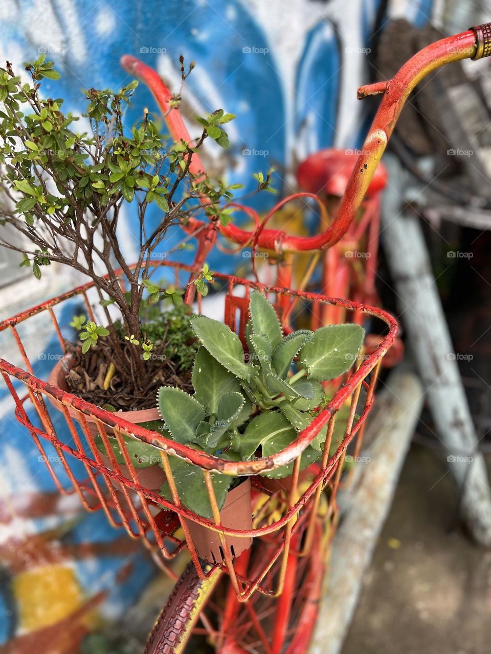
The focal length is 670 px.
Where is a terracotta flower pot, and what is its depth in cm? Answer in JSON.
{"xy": [133, 417], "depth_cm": 69.4}
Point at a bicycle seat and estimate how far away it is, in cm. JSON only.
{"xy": [334, 172], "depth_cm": 138.2}
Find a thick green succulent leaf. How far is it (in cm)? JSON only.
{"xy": [271, 441], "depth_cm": 66.6}
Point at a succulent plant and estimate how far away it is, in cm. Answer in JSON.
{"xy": [251, 395], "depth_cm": 72.6}
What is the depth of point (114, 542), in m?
1.264
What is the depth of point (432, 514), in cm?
185.9
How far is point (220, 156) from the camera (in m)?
1.381
